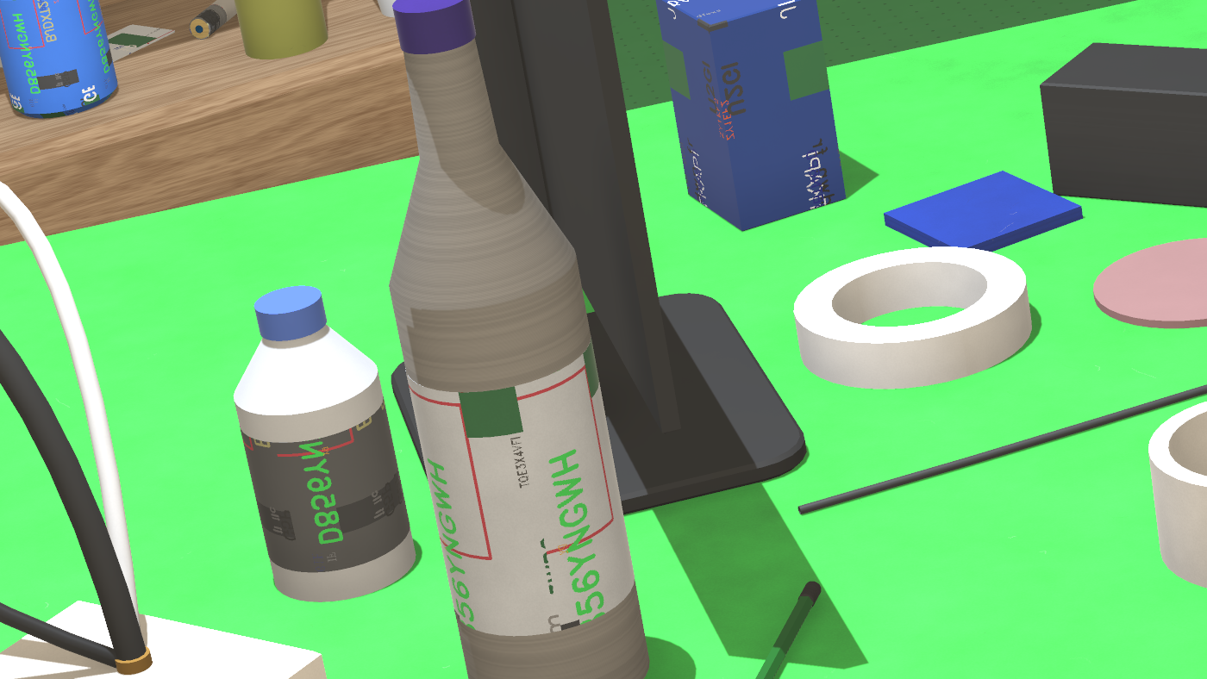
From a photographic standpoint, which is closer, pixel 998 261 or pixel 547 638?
pixel 547 638

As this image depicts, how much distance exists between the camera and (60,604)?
5.701 ft

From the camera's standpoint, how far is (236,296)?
2.050 m

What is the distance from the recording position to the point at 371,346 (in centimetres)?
195.6

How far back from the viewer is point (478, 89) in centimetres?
148.5

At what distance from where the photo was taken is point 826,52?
4.636 metres

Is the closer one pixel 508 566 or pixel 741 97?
pixel 508 566

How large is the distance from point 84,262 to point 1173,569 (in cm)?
77.4

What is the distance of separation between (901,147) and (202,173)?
1.221 metres

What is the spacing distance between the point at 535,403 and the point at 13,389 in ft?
0.684

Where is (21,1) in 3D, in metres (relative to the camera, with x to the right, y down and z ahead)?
(-0.434, -0.252, 2.841)

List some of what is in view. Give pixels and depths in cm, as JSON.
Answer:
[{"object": "bottle", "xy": [321, 456], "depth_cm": 166.7}]

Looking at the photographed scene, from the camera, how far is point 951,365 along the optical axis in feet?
5.900

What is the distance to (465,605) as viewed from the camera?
61.33 inches

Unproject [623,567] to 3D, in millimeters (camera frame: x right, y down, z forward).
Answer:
(8, 93, 1561)

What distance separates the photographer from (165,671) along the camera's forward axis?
4.738 feet

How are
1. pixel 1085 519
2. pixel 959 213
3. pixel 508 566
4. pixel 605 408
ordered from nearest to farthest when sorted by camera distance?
1. pixel 508 566
2. pixel 1085 519
3. pixel 605 408
4. pixel 959 213

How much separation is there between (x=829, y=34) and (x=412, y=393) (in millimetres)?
3206
